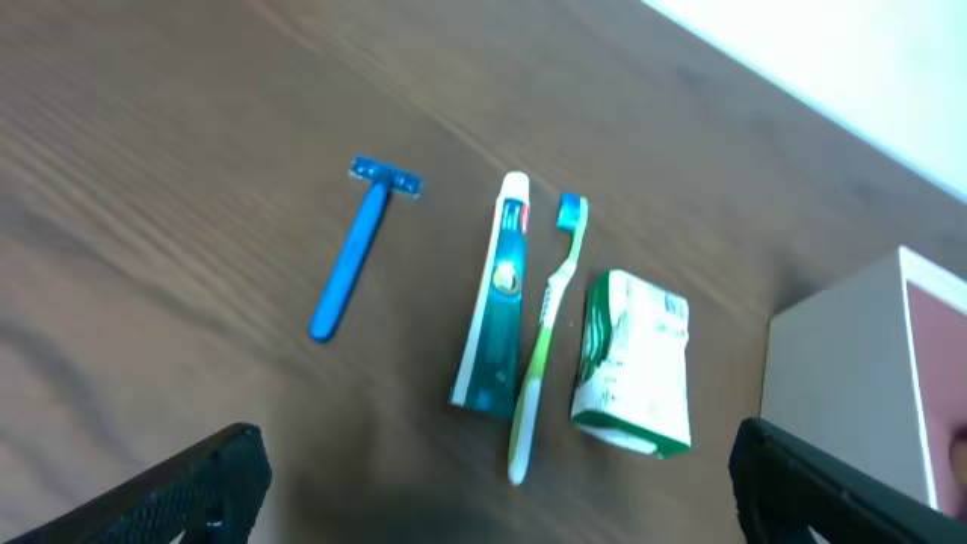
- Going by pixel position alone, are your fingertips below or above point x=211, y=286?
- In the picture, the fingertips are below point x=211, y=286.
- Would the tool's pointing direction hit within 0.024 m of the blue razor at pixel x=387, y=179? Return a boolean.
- False
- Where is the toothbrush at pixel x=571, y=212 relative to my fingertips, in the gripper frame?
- In the end effector's frame, the offset from the fingertips to the toothbrush at pixel x=571, y=212 is 0.055 m right, 0.032 m down and 0.230 m forward.
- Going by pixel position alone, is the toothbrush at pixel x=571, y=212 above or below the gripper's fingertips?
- In the image, the toothbrush at pixel x=571, y=212 is above the gripper's fingertips.
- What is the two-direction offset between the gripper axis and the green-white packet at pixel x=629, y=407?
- The gripper should go 0.067 m right and 0.085 m down.
